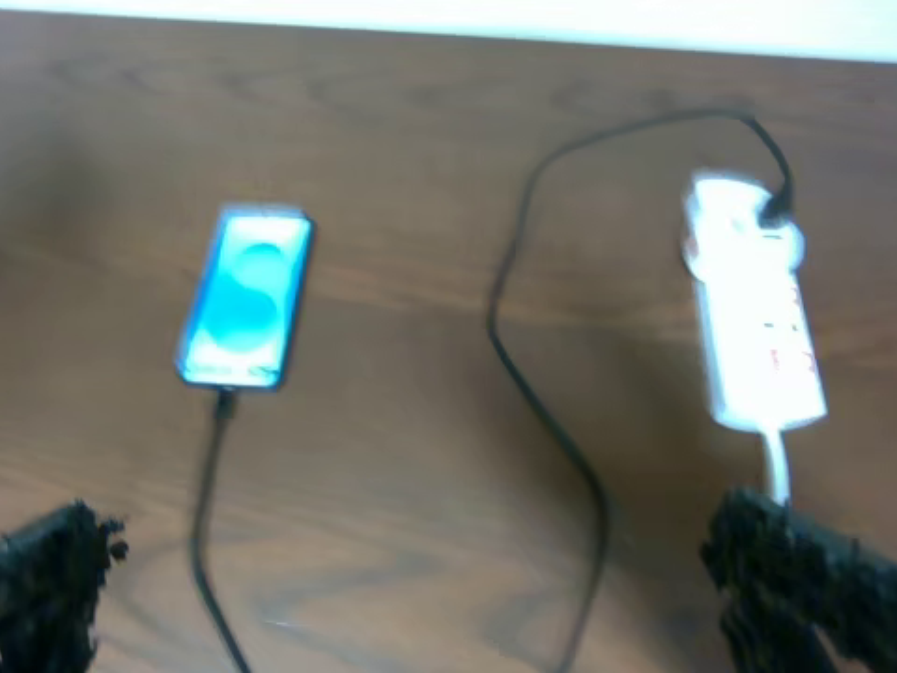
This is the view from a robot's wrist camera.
Width across the phone, please. In centimetres, please. Answer in JSON.
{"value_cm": 8.1}
Compute the depth of the phone in camera coordinates. In centimetres, please. Answer in JSON.
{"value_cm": 44.7}
Along the viewing direction, how far away is the white adapter, in centimetres? Answer in JSON.
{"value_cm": 41.5}
